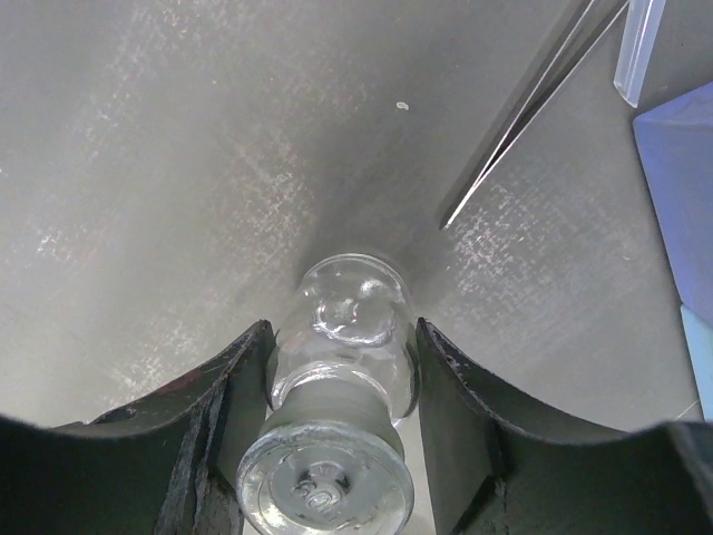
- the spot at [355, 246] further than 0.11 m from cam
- Yes.
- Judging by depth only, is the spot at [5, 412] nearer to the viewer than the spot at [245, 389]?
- No.
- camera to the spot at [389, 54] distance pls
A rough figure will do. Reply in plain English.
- 0.14 m.
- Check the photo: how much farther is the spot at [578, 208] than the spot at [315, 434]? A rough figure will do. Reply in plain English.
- I'd say 0.06 m.
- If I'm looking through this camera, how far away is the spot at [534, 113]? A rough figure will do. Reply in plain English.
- About 0.14 m from the camera.
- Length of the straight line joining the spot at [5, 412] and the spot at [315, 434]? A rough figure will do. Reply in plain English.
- Somewhere around 0.21 m.
